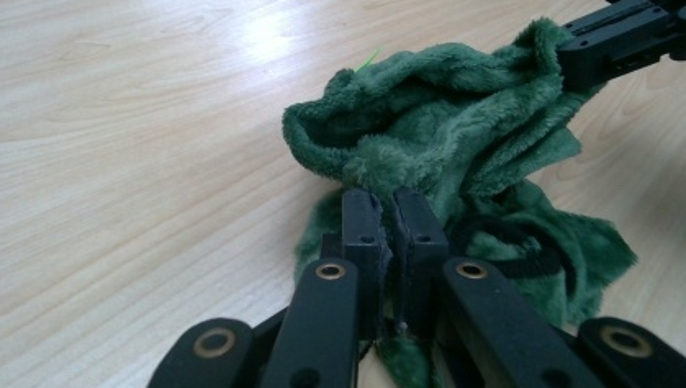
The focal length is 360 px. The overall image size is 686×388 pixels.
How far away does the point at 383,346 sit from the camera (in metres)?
0.165

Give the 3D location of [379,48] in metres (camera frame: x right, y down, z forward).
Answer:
(0.030, -0.122, 0.295)

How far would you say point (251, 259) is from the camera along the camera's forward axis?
0.601 ft

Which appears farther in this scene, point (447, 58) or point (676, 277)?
point (676, 277)

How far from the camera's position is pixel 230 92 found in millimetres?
243

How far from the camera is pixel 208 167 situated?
20.9cm

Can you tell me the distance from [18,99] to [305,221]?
191mm

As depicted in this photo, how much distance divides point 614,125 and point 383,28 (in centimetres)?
20.9

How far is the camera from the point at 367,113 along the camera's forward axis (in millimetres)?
151

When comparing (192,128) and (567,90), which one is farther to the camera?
(192,128)

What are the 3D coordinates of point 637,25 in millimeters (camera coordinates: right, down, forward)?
(114, -65, 137)

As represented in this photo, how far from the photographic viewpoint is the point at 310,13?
12.09 inches

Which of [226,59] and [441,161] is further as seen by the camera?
[226,59]

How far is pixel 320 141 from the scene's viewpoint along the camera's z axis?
0.138m

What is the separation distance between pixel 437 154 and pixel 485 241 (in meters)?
0.068

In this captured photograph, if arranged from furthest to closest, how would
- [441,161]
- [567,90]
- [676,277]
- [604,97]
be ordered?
1. [604,97]
2. [676,277]
3. [567,90]
4. [441,161]

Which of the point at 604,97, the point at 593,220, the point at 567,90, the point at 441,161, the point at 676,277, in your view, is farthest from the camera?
the point at 604,97

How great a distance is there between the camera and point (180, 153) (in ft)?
0.692

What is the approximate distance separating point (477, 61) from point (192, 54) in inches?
7.99

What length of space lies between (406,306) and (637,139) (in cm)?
30.9

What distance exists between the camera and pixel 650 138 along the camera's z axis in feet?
0.942

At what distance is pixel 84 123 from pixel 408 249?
0.223 meters

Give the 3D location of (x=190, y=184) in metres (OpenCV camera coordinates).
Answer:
(-0.086, -0.006, 0.201)
